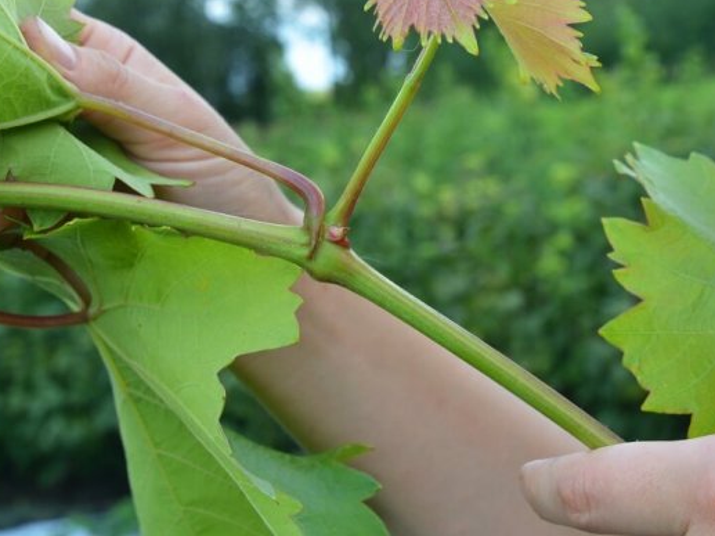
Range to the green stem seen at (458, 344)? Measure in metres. about 0.450 m
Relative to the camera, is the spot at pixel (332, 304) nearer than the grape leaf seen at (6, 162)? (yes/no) no
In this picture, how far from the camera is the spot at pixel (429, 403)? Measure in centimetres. about 63.3 cm
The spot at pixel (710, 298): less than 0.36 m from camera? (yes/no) no
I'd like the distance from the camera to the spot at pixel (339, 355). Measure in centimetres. about 63.2 cm
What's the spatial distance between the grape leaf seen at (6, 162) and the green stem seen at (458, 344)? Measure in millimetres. about 142 mm
